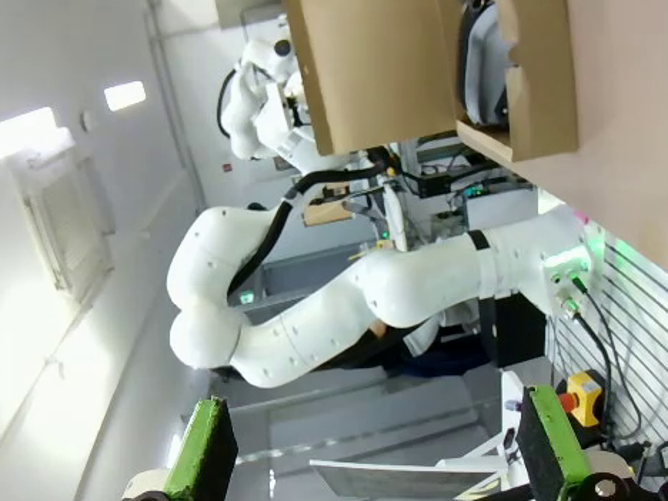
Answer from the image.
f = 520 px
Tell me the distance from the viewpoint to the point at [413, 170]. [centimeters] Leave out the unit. 236
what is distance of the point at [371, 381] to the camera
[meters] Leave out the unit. 4.32
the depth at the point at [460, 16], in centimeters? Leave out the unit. 64
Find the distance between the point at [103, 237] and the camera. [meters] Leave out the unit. 3.29
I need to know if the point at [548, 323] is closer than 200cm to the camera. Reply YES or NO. YES
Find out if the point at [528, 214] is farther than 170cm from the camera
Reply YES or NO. YES
